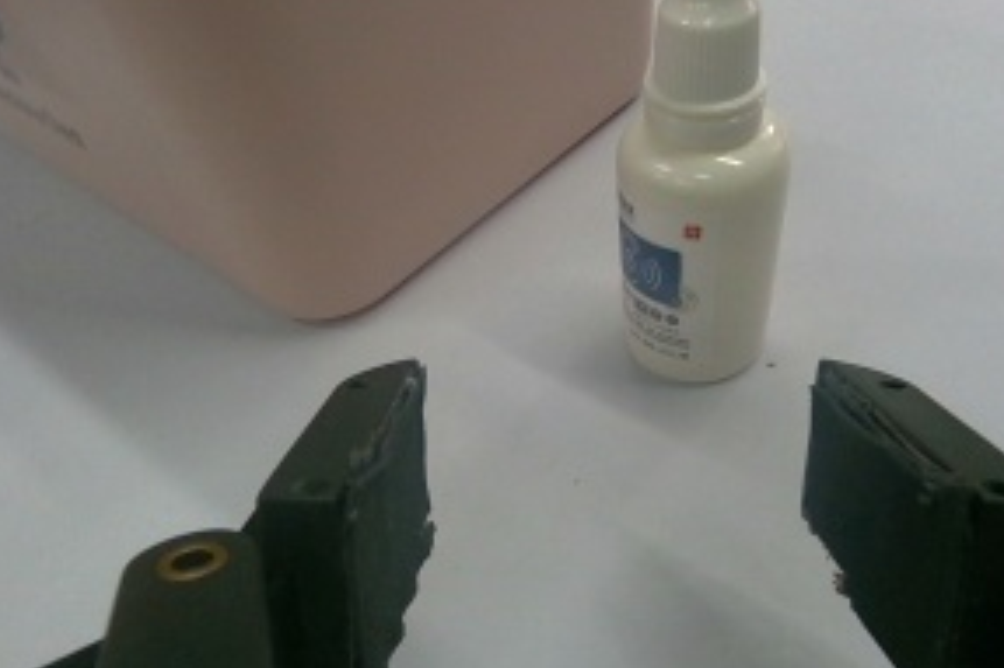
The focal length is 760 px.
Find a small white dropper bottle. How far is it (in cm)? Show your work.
Position in the image: (701, 218)
Endpoints: (617, 169), (788, 169)
Span in the image = 788 - 617 = 171 px
Physical span ≈ 2.9 cm
Depth = focal length * physical span / span in the image = 760 * 2.9 / 171 = 12.9 cm
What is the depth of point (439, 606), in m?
0.138
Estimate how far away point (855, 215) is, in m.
0.195
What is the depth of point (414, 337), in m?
0.183
